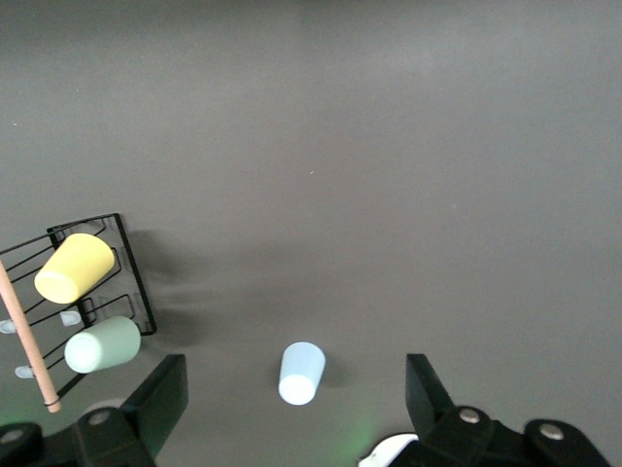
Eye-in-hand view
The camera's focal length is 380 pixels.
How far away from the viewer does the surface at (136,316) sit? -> about 0.685 metres
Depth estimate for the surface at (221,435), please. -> about 0.748 metres
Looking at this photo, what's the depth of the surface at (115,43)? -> about 0.551 metres
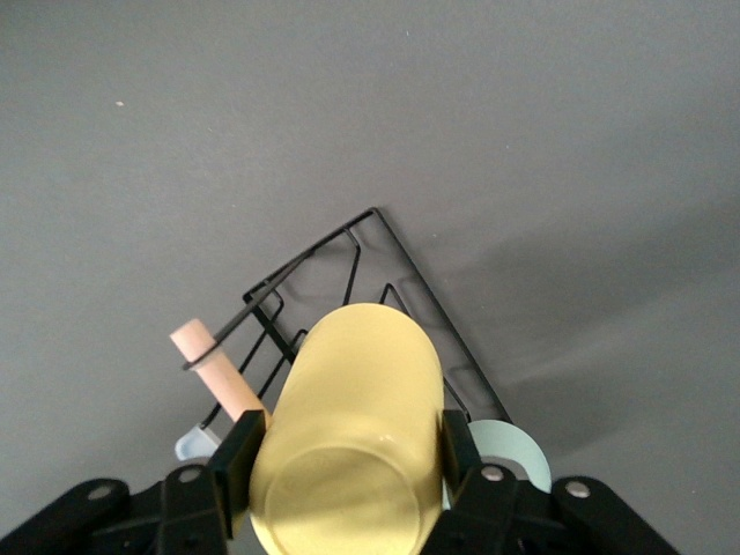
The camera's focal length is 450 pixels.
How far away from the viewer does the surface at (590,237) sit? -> about 0.325 metres
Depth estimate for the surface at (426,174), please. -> about 0.326 metres
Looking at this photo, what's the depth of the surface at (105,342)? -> about 0.401 metres
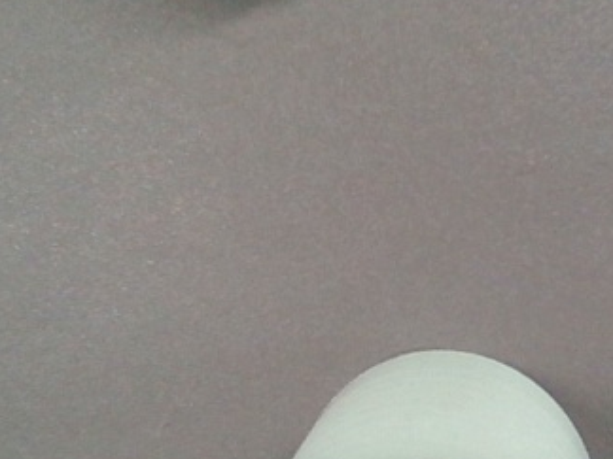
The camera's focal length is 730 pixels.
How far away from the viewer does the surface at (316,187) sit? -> about 0.185 metres
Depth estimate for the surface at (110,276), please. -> about 0.197 metres
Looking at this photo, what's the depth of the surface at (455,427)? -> about 0.131 metres
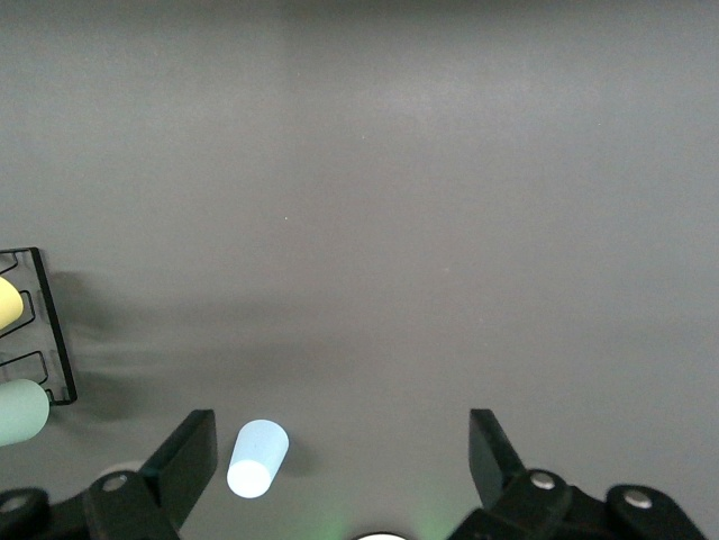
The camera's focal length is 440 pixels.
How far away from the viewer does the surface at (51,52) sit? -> about 0.515 metres
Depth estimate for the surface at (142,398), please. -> about 0.628 metres
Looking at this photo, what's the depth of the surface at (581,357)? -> about 0.615 metres
